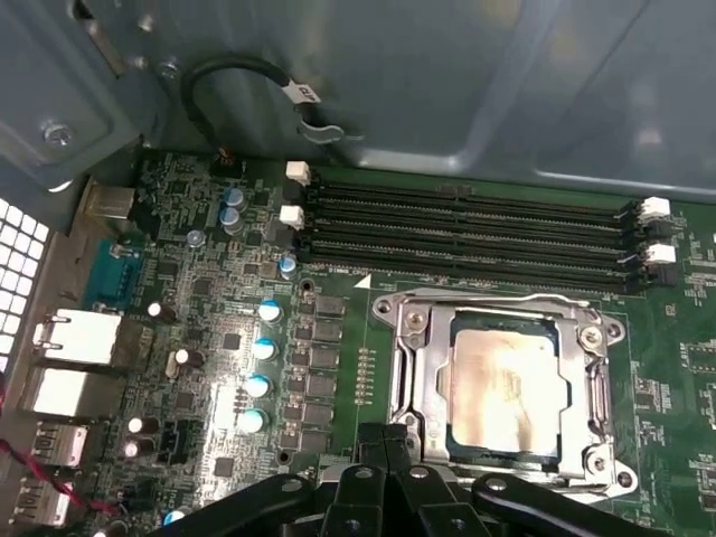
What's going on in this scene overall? A black gripper reaches in from the bottom edge over a green circuit board mounted inside a grey metal case. The board has a processor held in a metal frame, a bank of long black slots, and many small electronic components. Metal connector ports line the left side, and a black cable with a white tag hangs near the top.
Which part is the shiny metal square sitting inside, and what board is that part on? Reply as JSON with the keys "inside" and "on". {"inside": "silver metal socket frame", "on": "green circuit board"}
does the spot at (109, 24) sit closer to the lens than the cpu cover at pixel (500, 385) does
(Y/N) Y.
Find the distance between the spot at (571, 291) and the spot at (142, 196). Approx. 7.3in.
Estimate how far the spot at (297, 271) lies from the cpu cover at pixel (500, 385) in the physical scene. Approx. 3.6in.
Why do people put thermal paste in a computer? It fills tiny air gaps between the chip and its cooler so heat moves away more easily.
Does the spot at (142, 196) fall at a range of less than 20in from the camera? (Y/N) Y.
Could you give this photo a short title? Gripper above a computer motherboard
